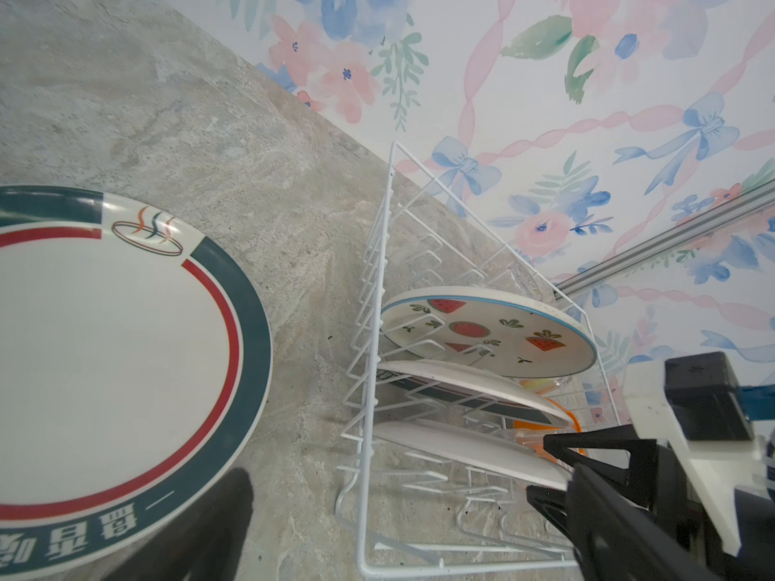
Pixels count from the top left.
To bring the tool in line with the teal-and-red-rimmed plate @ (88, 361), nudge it left.
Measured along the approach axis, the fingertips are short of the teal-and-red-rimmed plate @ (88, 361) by 0.095 m.
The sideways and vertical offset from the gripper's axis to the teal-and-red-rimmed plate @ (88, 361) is 0.186 m left and 0.028 m down.
